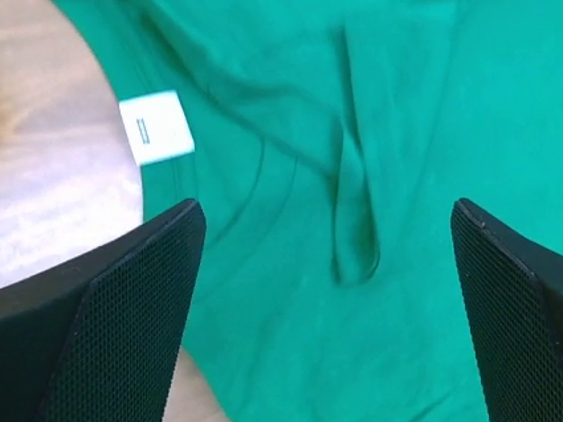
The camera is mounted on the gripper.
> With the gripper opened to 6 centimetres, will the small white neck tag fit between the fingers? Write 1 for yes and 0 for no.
1
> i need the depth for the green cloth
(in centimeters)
35.3 centimetres.
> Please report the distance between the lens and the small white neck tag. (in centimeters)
26.7 centimetres.
